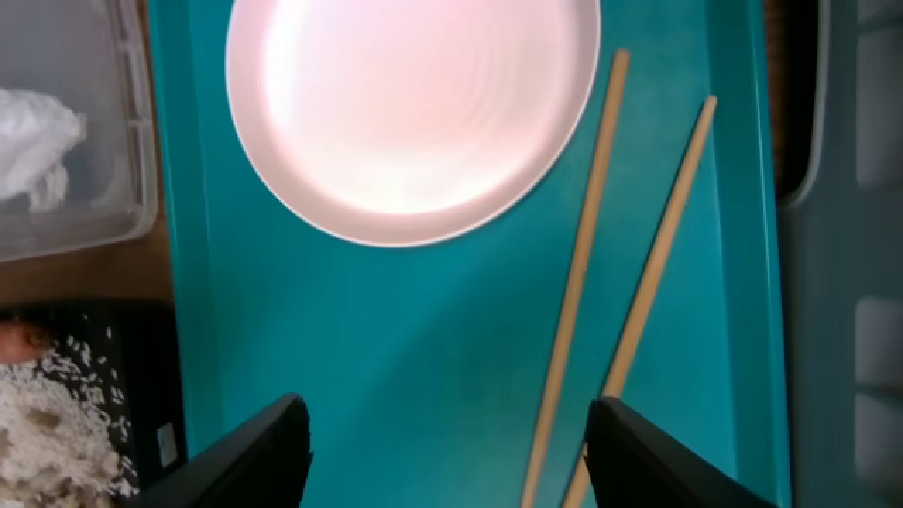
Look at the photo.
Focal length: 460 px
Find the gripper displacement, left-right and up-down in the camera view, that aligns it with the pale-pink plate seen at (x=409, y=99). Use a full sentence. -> Centering the claw on the pale-pink plate means moving it 2.0 cm left and 4.5 cm up.
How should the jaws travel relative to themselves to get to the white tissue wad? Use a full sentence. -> From the current fingertip position, the white tissue wad is reached by moving 23.8 cm left, 2.7 cm up and 19.8 cm forward.
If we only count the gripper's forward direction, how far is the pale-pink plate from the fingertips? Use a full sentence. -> Depth-wise, along the approach, the pale-pink plate lies in front of the fingers by 17.5 cm.
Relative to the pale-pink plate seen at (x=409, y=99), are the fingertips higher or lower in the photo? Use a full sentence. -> The fingertips are lower in the photo.
